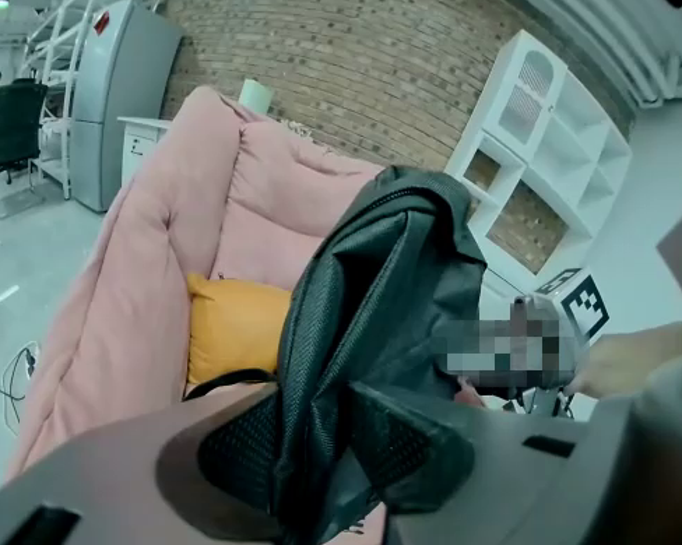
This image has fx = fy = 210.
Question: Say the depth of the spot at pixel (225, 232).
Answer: 15.0 inches.

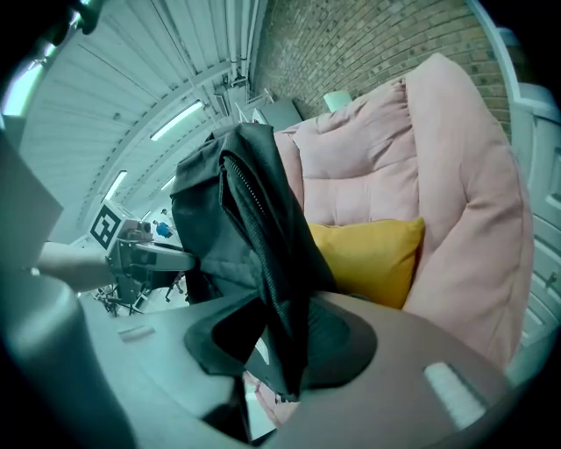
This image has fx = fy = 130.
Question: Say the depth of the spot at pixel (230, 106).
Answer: 102.8 inches.

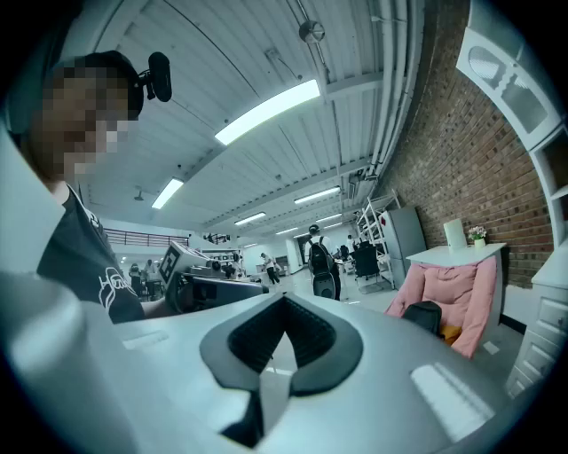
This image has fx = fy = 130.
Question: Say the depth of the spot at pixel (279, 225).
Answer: 181.1 inches.

